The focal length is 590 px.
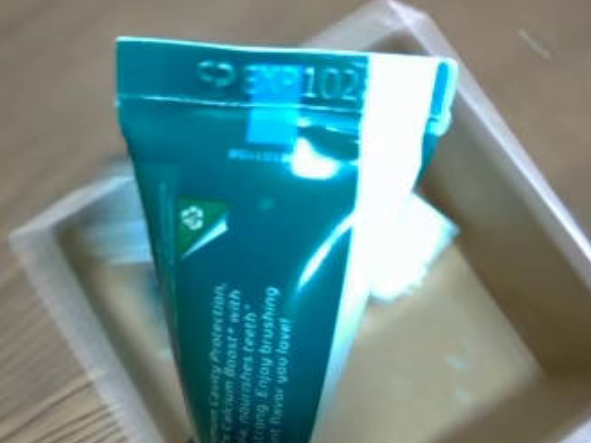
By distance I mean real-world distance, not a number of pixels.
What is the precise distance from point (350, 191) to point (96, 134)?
1.009ft

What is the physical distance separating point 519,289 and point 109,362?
20.5 centimetres

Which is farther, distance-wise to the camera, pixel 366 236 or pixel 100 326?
pixel 100 326

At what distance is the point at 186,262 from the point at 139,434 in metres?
0.175

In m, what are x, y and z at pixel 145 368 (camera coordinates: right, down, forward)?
(-0.083, 0.081, 0.311)

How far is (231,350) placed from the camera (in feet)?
0.202

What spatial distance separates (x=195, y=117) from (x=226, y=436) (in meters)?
0.035

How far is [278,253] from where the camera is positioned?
6.2 centimetres

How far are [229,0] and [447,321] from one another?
23.1cm

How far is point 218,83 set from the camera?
0.213 feet

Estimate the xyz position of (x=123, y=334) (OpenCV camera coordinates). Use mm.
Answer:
(-96, 63, 314)

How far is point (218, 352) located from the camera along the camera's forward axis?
0.061 meters

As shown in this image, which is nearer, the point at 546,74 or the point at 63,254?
the point at 63,254

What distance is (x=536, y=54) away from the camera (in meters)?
0.373

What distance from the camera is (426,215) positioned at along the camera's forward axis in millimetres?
327

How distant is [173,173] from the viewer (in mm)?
63

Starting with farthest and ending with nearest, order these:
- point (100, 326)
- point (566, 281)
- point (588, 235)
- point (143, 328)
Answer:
point (588, 235)
point (143, 328)
point (566, 281)
point (100, 326)

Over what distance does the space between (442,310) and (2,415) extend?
0.251 m

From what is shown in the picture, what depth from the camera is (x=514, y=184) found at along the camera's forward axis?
254 millimetres

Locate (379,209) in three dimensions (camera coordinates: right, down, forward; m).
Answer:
(0.009, -0.001, 0.066)

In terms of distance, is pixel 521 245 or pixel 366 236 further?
pixel 521 245

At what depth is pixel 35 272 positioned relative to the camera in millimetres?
321

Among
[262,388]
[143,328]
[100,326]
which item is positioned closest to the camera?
[262,388]
